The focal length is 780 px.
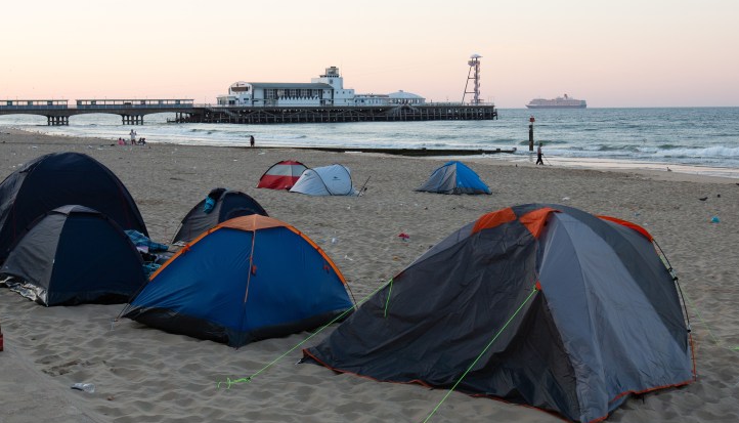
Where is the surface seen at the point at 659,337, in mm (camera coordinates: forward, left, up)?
(6880, -2532, -1101)

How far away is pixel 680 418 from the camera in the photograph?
612 cm

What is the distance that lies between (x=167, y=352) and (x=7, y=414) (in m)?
2.03

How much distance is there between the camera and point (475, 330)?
657cm

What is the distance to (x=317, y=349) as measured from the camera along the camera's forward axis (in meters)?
7.27

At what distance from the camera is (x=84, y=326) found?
26.8ft

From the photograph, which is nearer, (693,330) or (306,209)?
(693,330)

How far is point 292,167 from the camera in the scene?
21478mm

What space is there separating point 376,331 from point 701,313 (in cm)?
425

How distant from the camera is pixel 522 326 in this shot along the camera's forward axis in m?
6.33

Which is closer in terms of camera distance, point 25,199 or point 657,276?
point 657,276

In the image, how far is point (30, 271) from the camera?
9289 millimetres

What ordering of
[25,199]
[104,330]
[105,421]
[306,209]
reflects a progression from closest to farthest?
1. [105,421]
2. [104,330]
3. [25,199]
4. [306,209]

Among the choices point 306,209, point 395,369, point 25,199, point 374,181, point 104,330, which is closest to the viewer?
point 395,369

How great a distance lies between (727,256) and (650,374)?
276 inches

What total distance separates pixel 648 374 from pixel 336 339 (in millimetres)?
2724

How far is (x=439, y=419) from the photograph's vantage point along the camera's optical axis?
5954mm

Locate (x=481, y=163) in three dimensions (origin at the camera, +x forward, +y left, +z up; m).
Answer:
(37.01, -5.28, 2.27)

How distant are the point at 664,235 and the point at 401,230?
5029mm

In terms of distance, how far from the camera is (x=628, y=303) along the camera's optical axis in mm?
6730

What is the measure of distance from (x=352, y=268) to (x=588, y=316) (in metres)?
5.23

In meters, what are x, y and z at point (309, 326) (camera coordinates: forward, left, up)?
(8.16, 0.63, -1.21)
